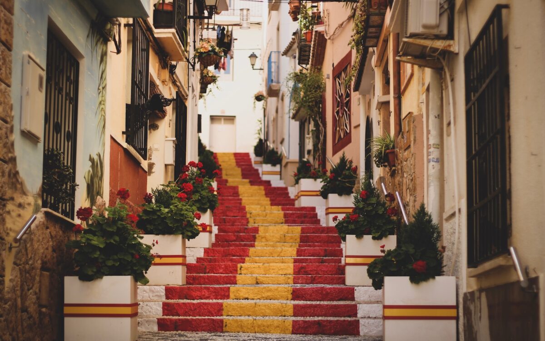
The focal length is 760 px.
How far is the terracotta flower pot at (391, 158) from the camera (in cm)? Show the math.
Opposite edges: (390, 149), (391, 168)
Actual size ≈ 27.0 cm
Size in the image = √((391 - 390)² + (168 - 149)²) = 19 px
Depth = focal length × actual size / size in the image = 760 × 27.0 / 19 = 1080.0 cm
